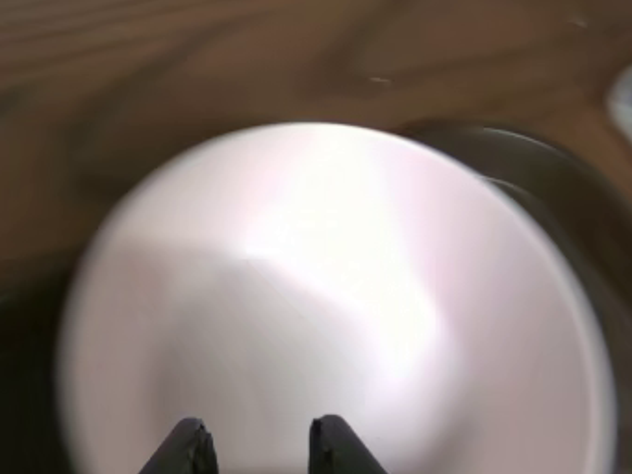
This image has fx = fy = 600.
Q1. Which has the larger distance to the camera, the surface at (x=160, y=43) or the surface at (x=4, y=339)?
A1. The surface at (x=160, y=43).

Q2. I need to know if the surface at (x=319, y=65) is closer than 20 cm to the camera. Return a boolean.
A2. False

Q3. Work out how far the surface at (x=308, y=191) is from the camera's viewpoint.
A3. 16.2 cm.

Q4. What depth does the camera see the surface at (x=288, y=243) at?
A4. 16.6 cm.

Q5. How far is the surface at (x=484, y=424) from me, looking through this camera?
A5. 15.5 cm.

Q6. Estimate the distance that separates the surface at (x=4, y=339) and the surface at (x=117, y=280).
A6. 5.7 cm.

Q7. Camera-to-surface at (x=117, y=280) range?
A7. 13.5 cm.

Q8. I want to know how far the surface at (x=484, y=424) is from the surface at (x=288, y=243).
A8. 6.8 cm.

